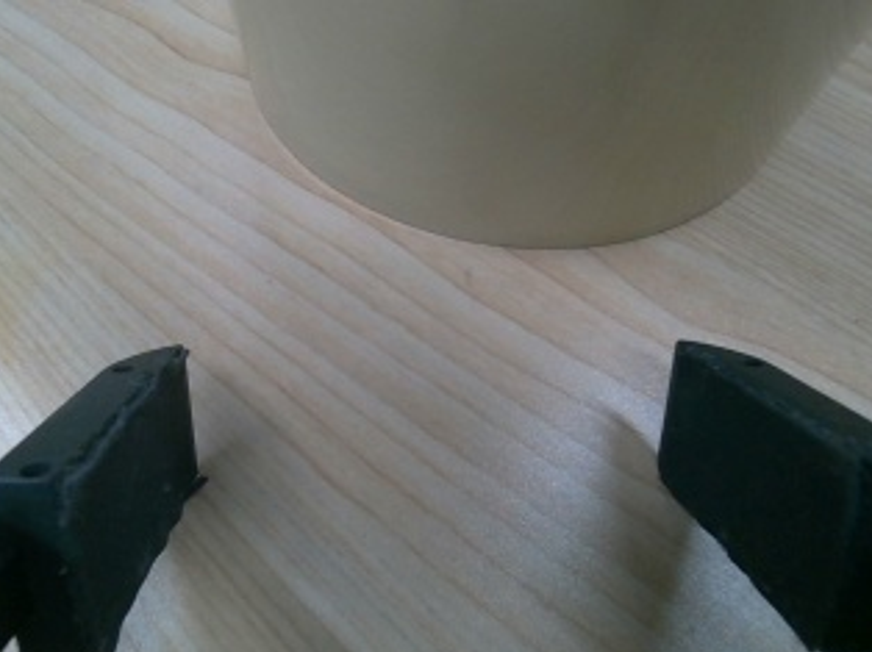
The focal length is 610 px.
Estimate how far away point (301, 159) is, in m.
0.134
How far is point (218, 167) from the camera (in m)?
0.135
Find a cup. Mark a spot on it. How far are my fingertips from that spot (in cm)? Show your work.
Where the fingertips would meet: pixel (424, 367), depth: about 11.2 cm
Cup: pixel (526, 123), depth: about 9.7 cm
Forward = object depth - fingertip depth = 9.7 - 11.2 = -1.5 cm
Right of the fingertips: about 1.5 cm
Down from the fingertips: about -4.0 cm
Distance = sqrt(forward^2 + right^2 + down^2) = sqrt((-1.5)^2 + 1.5^2 + (-4.0)^2) = 4.5 cm
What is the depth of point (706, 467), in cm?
8.1
